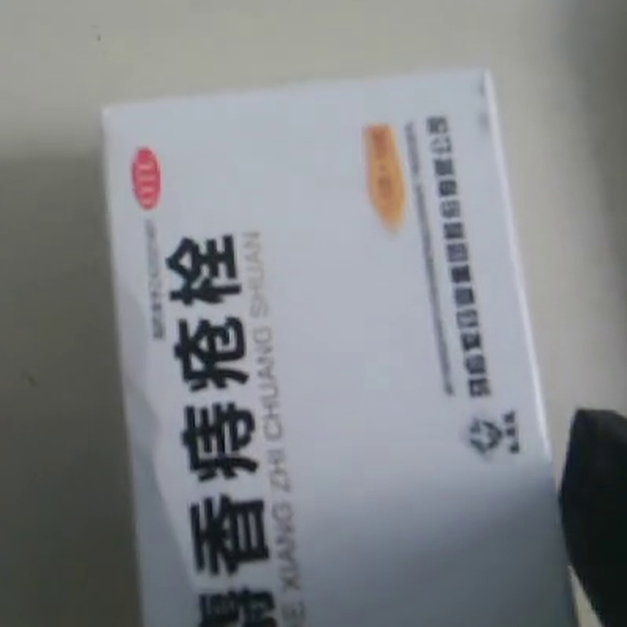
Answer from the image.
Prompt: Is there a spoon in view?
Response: No, there is no spoon in view.

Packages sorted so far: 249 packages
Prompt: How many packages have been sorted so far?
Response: 249 packages

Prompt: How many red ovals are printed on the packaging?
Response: There is one red oval printed on it.

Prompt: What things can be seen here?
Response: A printed box, a pale surface and a dark gripper tip

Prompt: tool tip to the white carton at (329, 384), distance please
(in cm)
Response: 2.8 centimetres

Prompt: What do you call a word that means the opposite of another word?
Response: A word with the opposite meaning is called an antonym.

